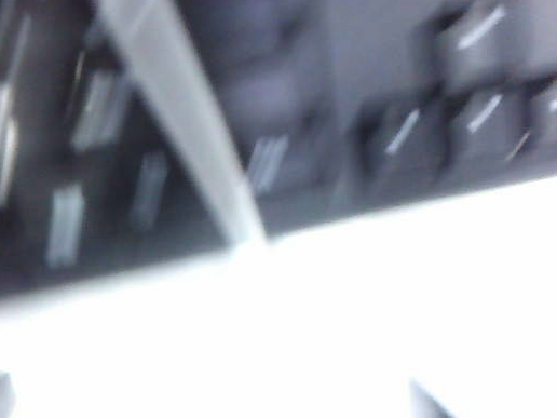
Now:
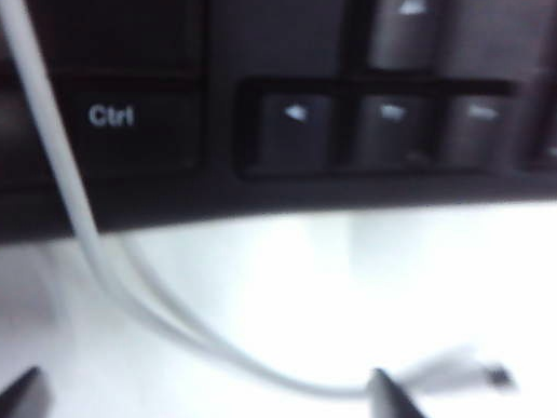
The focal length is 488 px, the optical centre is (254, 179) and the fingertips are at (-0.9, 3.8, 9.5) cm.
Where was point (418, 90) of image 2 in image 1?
[503, 87]
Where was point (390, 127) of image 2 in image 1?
[482, 123]
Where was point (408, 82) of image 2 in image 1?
[492, 82]
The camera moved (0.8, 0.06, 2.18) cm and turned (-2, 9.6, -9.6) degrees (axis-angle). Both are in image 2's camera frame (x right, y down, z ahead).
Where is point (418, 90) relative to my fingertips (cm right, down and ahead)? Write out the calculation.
Same point in image 1: (503, 87)
Lens distortion: small
Without the rotation = (503, 87) rotated by (2, -9.6, 9.6) degrees = (421, 110)
Parallax in y = 110 - 90 = 20 px
Pixels from centre = 110 - 179 = -69 px
Depth = (focal length × move down - pixels from centre × move ahead) / parallax = (488 × 0.06 - (-69) × 2.18) / 20 = (29.28 - (-150.42)) / 20 = 179.7 / 20 = 9.0 cm
Right of the camera = (x - centre x) × depth / focal length = (418 - 254) × 9.0 / 488 = 3.0 cm
Down from the camera = (y - centre y) × depth / focal length = (90 - 179) × 9.0 / 488 = -1.6 cm
From the fingertips = (right, down, depth) - fingertips = (3.0, -1.6, 9.0) - (-0.9, 3.8, 9.5) = (3.9, -5.4, -0.5) cm
Is that point where the fingertips would close? no
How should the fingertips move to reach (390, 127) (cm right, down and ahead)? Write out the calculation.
Same point in image 1: (482, 123)
Lens distortion: small
Without the rotation = (482, 123) rotated by (2, -9.6, 9.6) degrees = (397, 140)
Parallax in y = 140 - 127 = 13 px
Pixels from centre = 140 - 179 = -39 px
Depth = (focal length × move down - pixels from centre × move ahead) / parallax = (488 × 0.06 - (-39) × 2.18) / 13 = (29.28 - (-85.02)) / 13 = 114.3 / 13 = 8.8 cm
Right of the camera = (x - centre x) × depth / focal length = (390 - 254) × 8.8 / 488 = 2.5 cm
Down from the camera = (y - centre y) × depth / focal length = (127 - 179) × 8.8 / 488 = -0.9 cm
From the fingertips = (right, down, depth) - fingertips = (2.5, -0.9, 8.8) - (-0.9, 3.8, 9.5) = (3.4, -4.7, -0.7) cm
Is that point where the fingertips would close? no
